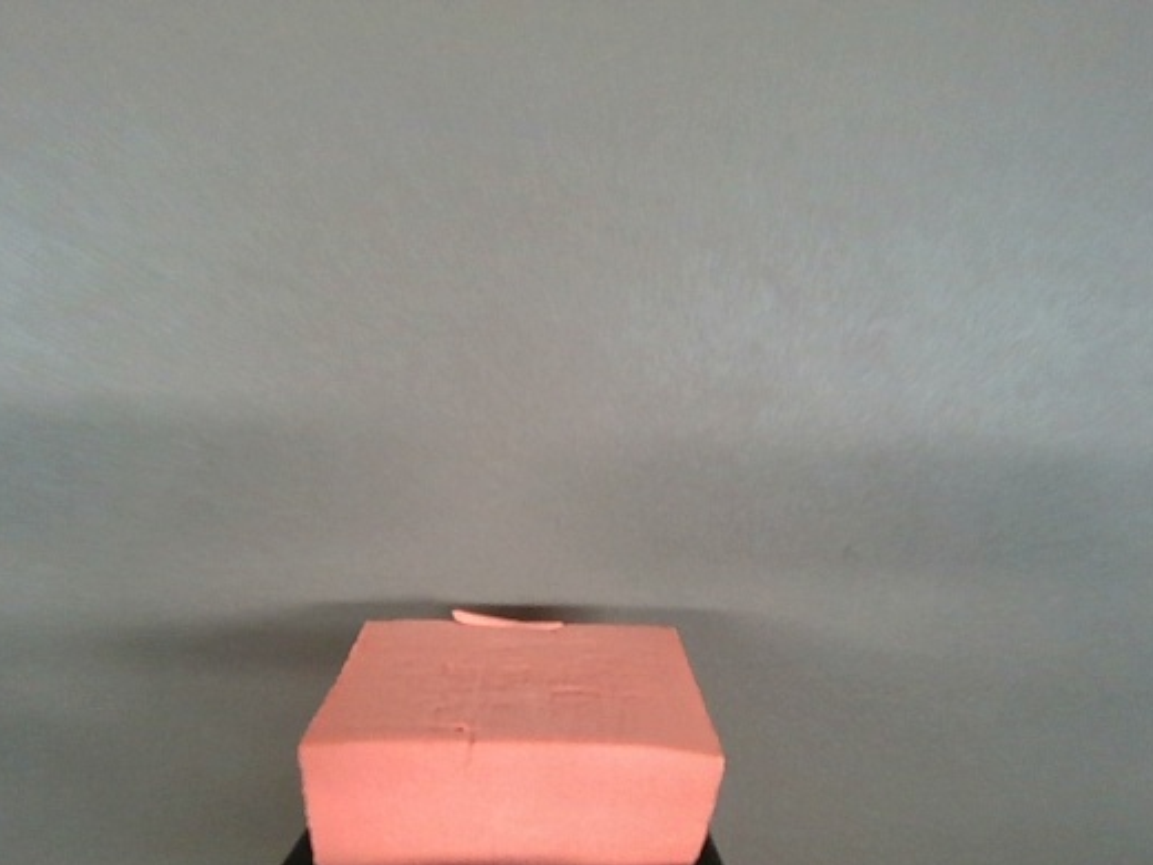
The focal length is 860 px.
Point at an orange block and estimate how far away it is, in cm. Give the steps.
Position in the image: (513, 781)
Edges: (313, 842), (701, 842)
Span in the image = 701 − 313 = 388 px
Physical span ≈ 5.8 cm
Depth = focal length × physical span / span in the image = 860 × 5.8 / 388 = 12.9 cm
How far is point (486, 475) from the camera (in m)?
0.20
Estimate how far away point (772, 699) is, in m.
0.21
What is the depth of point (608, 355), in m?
0.20
